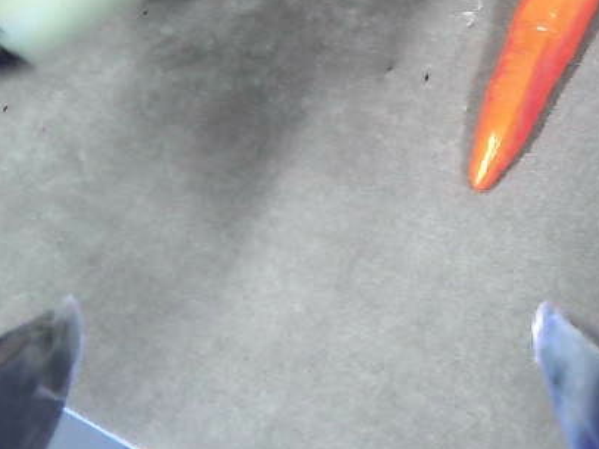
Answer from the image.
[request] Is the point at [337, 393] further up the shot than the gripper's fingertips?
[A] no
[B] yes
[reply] A
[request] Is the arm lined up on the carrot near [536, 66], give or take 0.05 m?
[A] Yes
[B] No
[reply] B
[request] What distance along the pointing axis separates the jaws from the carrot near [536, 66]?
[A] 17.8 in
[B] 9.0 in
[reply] B
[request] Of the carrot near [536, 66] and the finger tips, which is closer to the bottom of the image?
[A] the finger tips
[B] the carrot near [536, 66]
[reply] A
